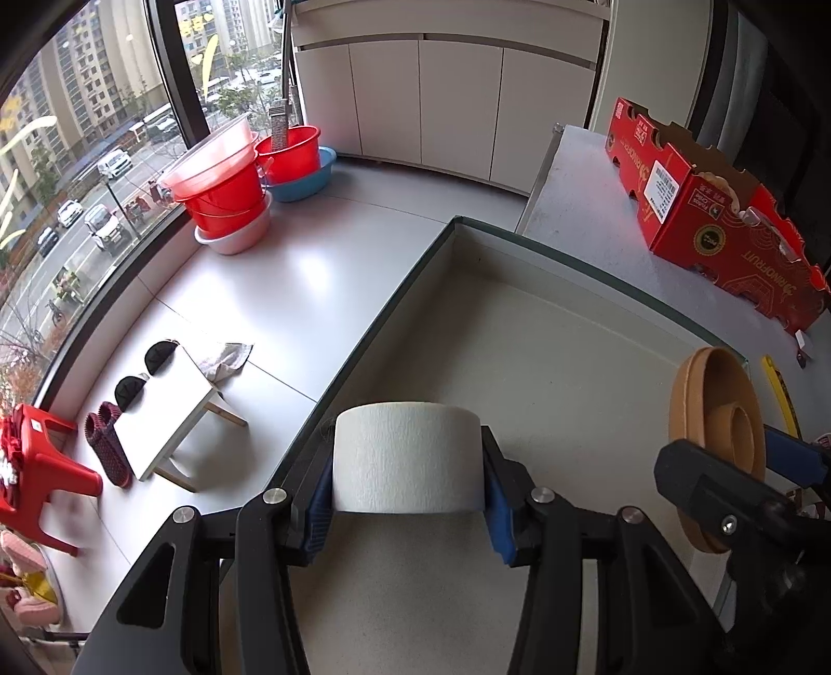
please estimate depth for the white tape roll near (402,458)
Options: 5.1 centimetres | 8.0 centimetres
8.0 centimetres
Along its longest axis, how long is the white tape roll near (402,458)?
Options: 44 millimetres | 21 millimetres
44 millimetres
